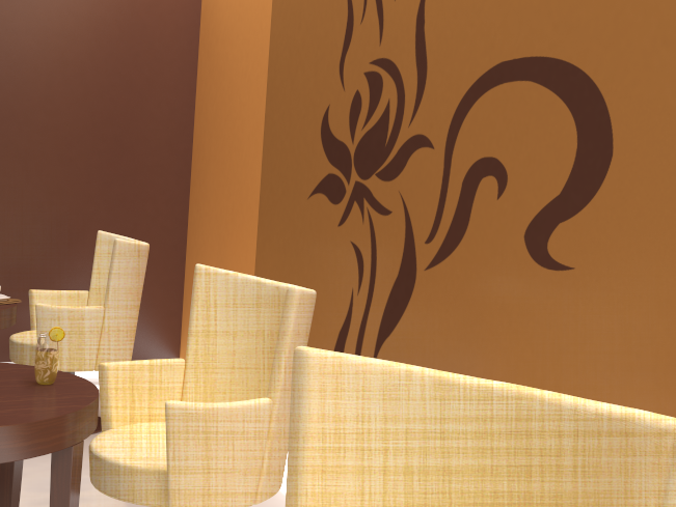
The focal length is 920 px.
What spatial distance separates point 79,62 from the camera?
19.3 ft

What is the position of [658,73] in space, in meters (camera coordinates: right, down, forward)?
(0.75, -0.42, 2.17)

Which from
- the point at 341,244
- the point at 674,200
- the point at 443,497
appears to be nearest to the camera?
the point at 443,497

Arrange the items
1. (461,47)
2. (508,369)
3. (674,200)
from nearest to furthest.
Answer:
(674,200) → (508,369) → (461,47)

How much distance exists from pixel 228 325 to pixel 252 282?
0.18 m

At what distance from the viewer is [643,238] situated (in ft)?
7.21

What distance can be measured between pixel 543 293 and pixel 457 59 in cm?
90

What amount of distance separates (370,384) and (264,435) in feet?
3.79

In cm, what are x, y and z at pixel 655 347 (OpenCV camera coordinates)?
(73, 22, 215)

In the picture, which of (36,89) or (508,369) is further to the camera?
(36,89)

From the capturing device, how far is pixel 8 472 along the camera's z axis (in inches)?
116

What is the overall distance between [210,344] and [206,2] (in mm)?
3452

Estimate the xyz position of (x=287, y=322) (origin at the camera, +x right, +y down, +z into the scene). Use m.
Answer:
(-0.15, 0.21, 2.75)

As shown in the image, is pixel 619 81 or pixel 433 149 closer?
pixel 619 81

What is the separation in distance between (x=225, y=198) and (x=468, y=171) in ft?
8.98

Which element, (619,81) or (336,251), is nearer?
(619,81)

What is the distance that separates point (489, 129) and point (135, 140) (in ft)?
12.2

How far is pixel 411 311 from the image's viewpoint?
10.7ft

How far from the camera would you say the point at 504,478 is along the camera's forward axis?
160cm

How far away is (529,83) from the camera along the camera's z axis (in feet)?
8.69

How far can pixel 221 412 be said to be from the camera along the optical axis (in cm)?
265

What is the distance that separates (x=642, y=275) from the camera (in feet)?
7.21

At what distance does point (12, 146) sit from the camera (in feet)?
18.9
